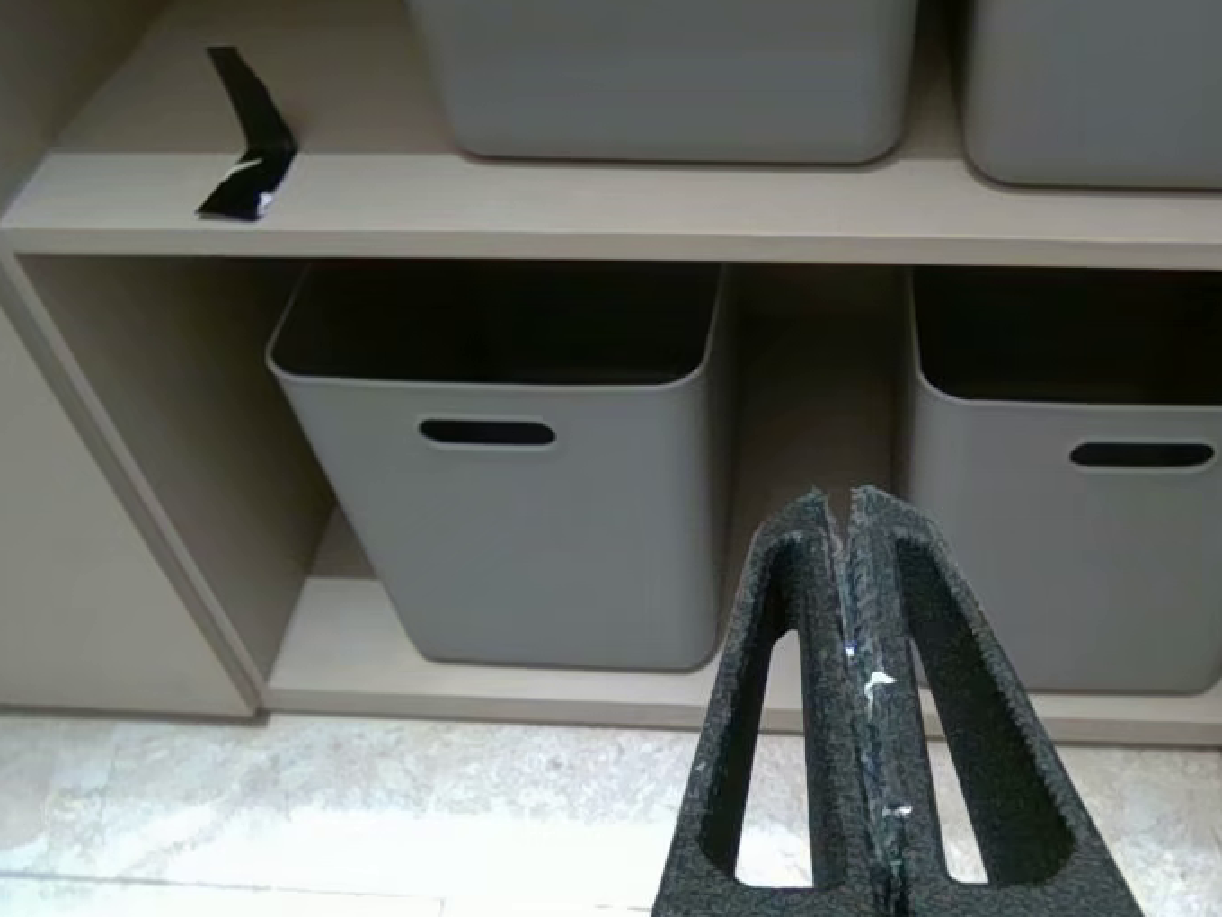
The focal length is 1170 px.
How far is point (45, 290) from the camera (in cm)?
62.0
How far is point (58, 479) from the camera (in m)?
0.71
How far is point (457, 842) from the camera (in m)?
0.87
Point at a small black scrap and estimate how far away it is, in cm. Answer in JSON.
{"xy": [259, 159], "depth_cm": 62.1}
